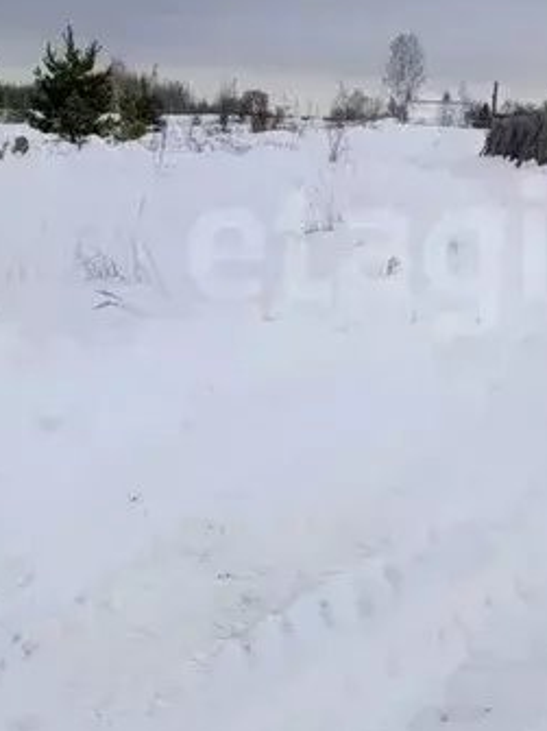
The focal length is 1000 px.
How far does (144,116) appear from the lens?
26818 mm

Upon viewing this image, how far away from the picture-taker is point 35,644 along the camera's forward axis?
3.13 meters

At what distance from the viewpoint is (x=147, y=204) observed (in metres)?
12.3

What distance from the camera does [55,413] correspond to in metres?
4.61

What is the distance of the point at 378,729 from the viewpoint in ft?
9.10

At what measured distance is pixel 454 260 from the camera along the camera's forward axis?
7838mm

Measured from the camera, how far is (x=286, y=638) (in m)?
3.18

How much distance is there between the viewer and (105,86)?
24.3 metres
